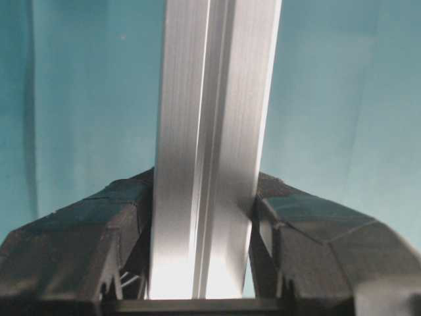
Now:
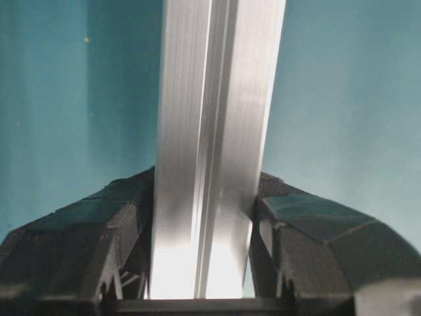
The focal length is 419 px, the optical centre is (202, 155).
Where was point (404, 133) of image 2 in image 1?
[306, 88]
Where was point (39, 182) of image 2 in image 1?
[99, 117]
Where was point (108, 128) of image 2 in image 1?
[140, 85]
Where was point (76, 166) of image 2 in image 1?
[121, 107]
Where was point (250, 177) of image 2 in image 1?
moved
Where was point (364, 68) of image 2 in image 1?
[280, 51]
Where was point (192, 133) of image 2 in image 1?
moved
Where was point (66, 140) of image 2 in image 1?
[116, 92]
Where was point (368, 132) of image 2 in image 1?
[285, 88]
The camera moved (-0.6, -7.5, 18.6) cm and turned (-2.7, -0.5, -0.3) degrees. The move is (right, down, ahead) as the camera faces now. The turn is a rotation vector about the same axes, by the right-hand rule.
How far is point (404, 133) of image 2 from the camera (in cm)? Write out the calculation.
Match in image 1: (306, 88)
Lens distortion: small
Without the rotation = (306, 88) rotated by (2.7, 0.5, 0.3) degrees = (311, 68)
Parallax in x = 311 - 404 = -93 px
Pixels from centre = 311 - 202 = 109 px
Depth = (focal length * move right - pixels from centre * move ahead) / parallax = (419 * (-0.6) - 109 * 18.6) / (-93) = (-251.4 - 2027.4) / (-93) = -2278.8 / (-93) = 24.5 cm
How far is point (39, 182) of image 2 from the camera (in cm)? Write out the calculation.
Match in image 1: (99, 117)
Lens distortion: small
Without the rotation = (99, 117) rotated by (2.7, 0.5, 0.3) degrees = (103, 97)
Parallax in y = 97 - 182 = -85 px
Pixels from centre = 97 - 155 = -58 px
Depth = (focal length * move down - pixels from centre * move ahead) / parallax = (419 * (-7.5) - (-58) * 18.6) / (-85) = (-3142.5 - (-1078.8)) / (-85) = -2063.7 / (-85) = 24.3 cm
